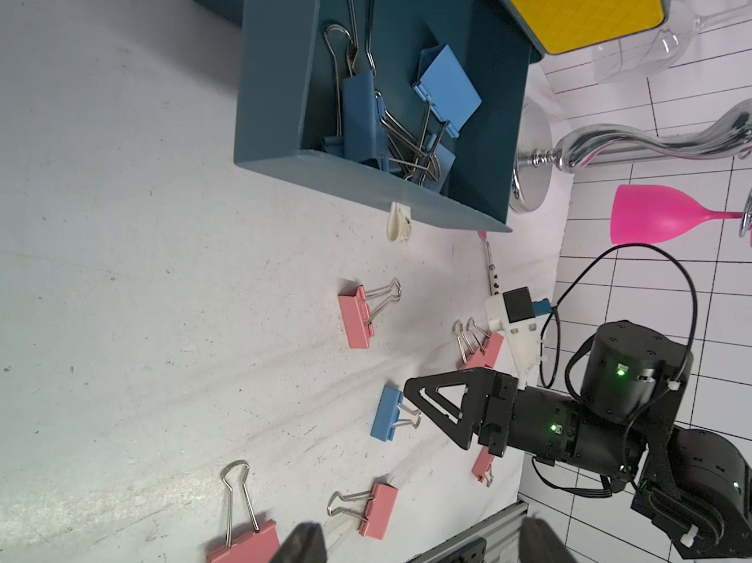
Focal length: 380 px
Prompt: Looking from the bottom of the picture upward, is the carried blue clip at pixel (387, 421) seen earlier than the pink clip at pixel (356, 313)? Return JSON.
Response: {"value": "yes"}

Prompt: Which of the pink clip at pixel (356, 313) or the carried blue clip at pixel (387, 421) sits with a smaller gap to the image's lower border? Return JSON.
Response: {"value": "the carried blue clip"}

